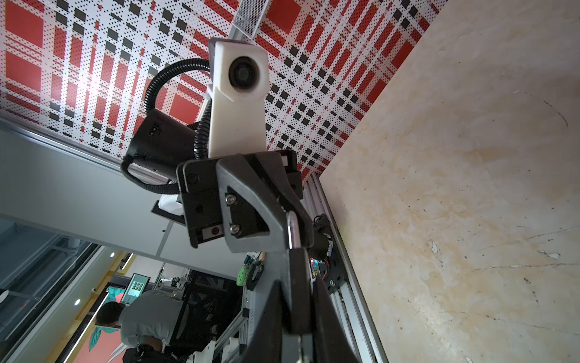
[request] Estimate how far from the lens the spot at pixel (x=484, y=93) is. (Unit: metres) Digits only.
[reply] 0.340
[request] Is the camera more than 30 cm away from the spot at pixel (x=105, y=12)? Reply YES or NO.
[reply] YES
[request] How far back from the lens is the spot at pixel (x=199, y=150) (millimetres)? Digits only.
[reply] 170
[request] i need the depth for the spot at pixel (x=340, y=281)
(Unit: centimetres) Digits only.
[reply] 43.6
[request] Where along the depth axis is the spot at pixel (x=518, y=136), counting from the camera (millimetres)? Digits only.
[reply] 278
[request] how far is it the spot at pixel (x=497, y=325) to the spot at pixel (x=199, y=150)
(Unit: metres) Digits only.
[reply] 0.359
